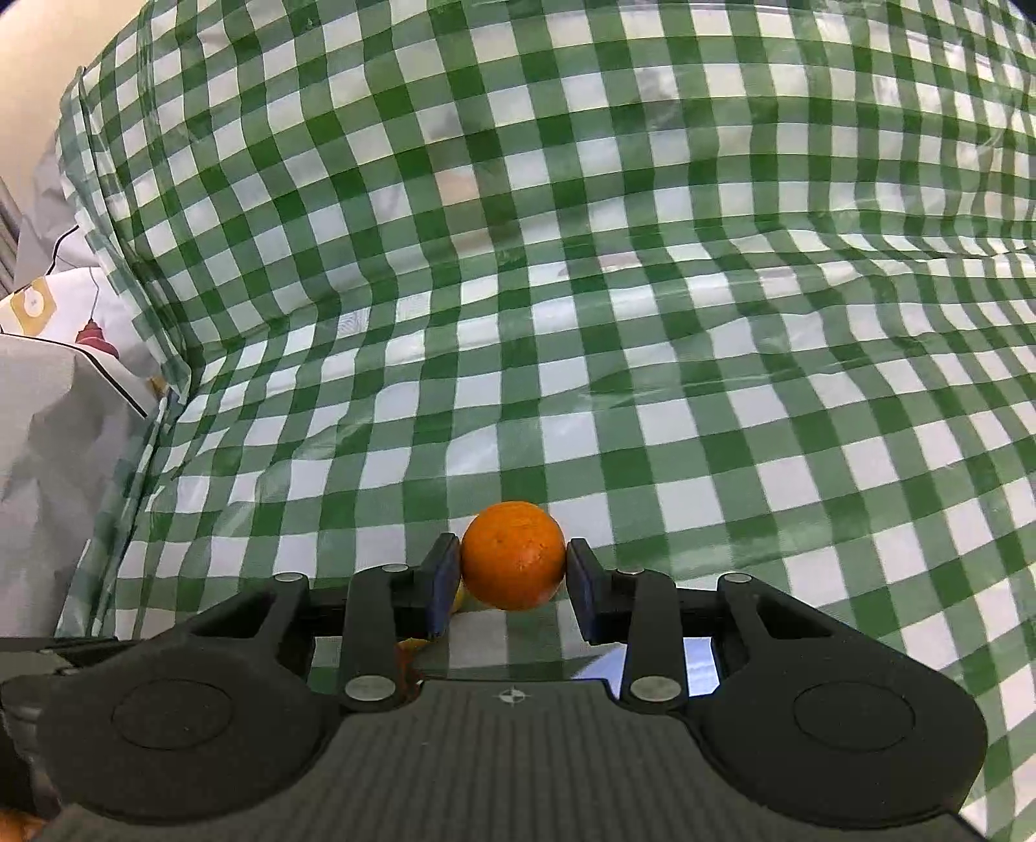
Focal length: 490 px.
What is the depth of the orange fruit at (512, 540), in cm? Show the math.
True span ~ 3.3 cm
Opposite edges: (512, 501), (512, 609)
Apparent span = 609 - 501 = 108 px
Distance = focal length * true span / apparent span = 490 * 3.3 / 108 = 15.0 cm
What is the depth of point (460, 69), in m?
0.30
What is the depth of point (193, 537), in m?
0.31
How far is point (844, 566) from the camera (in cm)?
21.1
